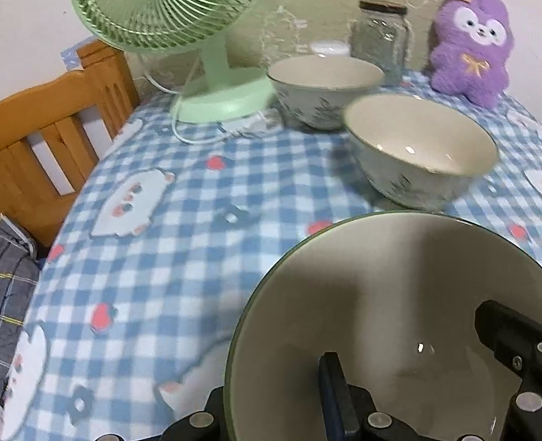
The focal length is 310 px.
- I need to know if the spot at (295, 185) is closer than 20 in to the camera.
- yes
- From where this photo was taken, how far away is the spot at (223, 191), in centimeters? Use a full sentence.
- From the lens, the spot at (223, 191) is about 28.5 cm away.
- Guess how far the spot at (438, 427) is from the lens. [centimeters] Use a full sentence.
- Along the camera's viewing axis, the spot at (438, 427) is 10.4 cm out.
